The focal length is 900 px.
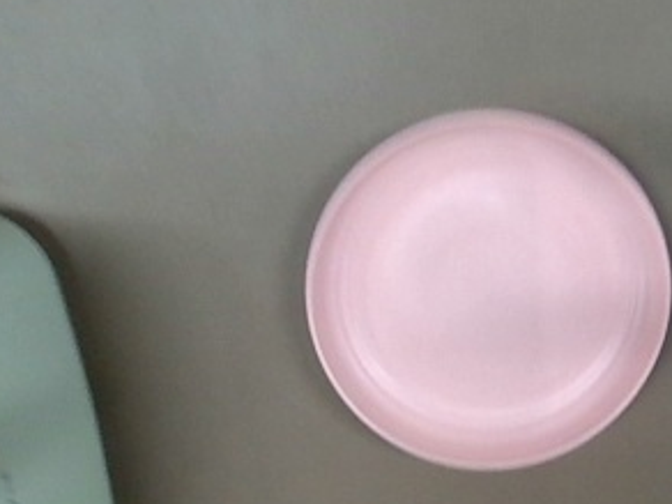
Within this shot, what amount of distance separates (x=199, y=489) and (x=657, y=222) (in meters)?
0.311

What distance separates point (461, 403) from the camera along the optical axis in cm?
51.0

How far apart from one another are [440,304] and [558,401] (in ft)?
0.290

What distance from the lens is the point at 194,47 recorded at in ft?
1.620

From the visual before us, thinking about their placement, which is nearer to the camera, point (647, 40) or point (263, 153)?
point (647, 40)

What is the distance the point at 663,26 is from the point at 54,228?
1.143ft

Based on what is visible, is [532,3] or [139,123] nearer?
[532,3]

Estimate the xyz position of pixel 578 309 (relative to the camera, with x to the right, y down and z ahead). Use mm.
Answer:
(137, 32, 491)

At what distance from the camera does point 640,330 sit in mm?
480

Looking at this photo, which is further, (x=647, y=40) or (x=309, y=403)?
(x=309, y=403)

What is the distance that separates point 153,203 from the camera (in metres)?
0.514

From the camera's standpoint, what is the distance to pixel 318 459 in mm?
532

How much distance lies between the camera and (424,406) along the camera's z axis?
20.13 inches

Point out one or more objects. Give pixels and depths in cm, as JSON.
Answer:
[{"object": "pink plate", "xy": [489, 288], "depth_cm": 49.7}]

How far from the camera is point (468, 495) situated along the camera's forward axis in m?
0.525

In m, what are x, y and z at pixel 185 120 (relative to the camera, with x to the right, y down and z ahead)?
(-0.079, -0.069, 0.502)

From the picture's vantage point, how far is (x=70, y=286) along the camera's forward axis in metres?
0.529

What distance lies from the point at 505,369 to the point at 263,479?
0.161m
